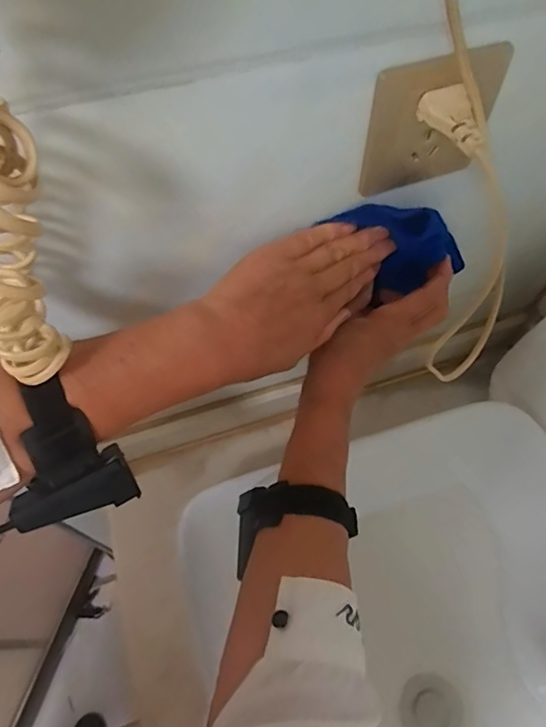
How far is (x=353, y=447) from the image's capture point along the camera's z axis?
19.62 inches

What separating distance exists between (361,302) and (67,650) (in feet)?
3.925

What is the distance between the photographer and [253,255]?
1.143 ft

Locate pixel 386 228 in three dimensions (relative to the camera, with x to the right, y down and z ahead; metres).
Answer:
(0.087, -0.103, 0.379)

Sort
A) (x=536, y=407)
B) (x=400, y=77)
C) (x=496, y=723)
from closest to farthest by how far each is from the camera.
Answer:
(x=400, y=77) < (x=496, y=723) < (x=536, y=407)

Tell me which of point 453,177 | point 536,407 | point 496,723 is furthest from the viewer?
point 536,407

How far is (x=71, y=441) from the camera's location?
287 mm

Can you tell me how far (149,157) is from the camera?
0.920 feet

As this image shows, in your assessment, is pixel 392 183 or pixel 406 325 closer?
pixel 392 183

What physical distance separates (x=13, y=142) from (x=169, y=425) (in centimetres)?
42.0

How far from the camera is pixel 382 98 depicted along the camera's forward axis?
294mm

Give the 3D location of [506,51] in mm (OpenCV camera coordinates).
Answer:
(136, -182, 289)

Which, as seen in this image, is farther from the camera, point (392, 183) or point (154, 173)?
point (392, 183)

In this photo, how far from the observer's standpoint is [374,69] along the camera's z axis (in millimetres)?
278

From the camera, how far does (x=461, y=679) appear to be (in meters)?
0.478

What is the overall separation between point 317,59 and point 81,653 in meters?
1.337

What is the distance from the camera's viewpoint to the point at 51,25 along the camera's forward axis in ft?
0.674

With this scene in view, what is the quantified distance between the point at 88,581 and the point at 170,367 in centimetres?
106.5

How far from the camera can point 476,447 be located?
1.678 feet

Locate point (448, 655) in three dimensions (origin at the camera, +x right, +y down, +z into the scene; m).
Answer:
(0.174, 0.289, 0.490)

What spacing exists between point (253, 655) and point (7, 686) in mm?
1005

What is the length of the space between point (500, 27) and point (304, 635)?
367 mm

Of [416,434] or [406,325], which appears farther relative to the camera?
[416,434]
